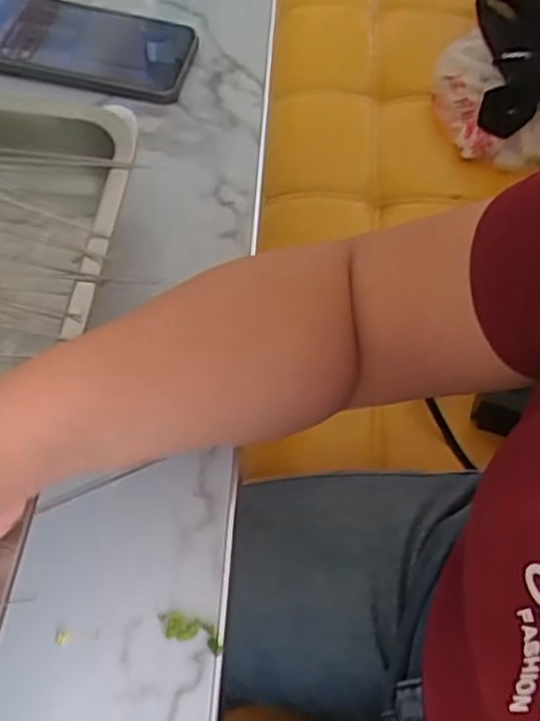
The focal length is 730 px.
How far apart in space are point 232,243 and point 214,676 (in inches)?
10.59

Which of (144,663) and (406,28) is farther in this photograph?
(406,28)

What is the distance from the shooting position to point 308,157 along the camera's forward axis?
3.539ft

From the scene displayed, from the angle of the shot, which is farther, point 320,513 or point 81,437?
point 320,513

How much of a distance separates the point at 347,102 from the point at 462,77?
15.8 cm

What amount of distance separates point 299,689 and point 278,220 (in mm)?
563

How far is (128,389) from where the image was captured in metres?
0.32

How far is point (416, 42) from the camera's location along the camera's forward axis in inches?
45.92

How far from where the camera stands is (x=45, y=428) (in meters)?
0.29

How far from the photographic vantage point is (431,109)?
101.4 cm

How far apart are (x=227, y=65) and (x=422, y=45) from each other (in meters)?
0.71

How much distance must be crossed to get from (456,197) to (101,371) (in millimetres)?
766

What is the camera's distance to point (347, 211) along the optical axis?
94.6 centimetres

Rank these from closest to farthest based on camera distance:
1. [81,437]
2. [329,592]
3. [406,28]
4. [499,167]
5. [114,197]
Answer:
[81,437], [114,197], [329,592], [499,167], [406,28]

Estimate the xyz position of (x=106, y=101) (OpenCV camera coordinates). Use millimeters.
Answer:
(-116, -184, 552)

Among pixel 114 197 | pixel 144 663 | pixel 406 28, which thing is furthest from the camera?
pixel 406 28

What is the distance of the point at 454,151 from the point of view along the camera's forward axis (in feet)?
3.20

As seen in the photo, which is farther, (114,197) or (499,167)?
(499,167)

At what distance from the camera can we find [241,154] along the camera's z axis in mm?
532

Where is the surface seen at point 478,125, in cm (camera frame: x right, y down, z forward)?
(26.4, -29.5, 95.1)

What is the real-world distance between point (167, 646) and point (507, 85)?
849 mm

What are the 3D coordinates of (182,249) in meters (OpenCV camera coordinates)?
(-0.055, -0.069, 0.470)

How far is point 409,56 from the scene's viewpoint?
1170 millimetres
